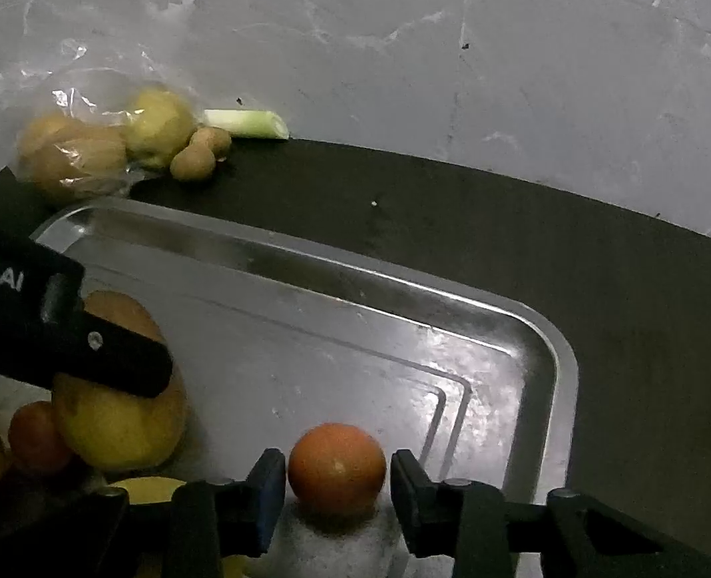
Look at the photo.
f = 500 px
Okay, the spot at pixel (72, 219) versus the spot at pixel (278, 89): which one's closer to the camera?
Answer: The spot at pixel (72, 219).
Distance of the spot at pixel (473, 311) from the lens?
Answer: 223mm.
Could you estimate how far the spot at pixel (230, 100) is from the camera?
Answer: 350mm.
Does the spot at pixel (216, 472) or the spot at pixel (628, 365) sit farther from the camera?
Answer: The spot at pixel (628, 365).
Give me the range from the camera to the spot at pixel (306, 62).
Answer: 316mm.
